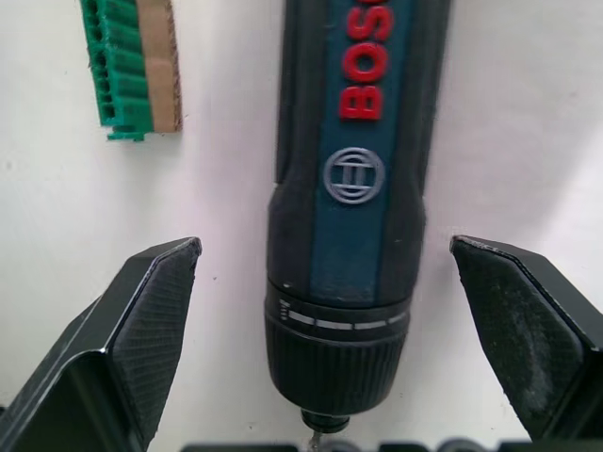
Prompt: Tell me the distance from the viewpoint to point (306, 213).
A) 10 mm B) 42 mm C) 20 mm D) 86 mm
Response: D)

Prompt: Depth of point (413, 231) from the viewer?
A) 51 mm B) 84 mm
Response: B)

Prompt: Quick one: depth of point (504, 239)?
A) 107 mm B) 57 mm C) 202 mm
Response: A)

Prompt: Less than 130 mm from the camera: is that where point (396, 37) is?
A) No B) Yes
Response: B)

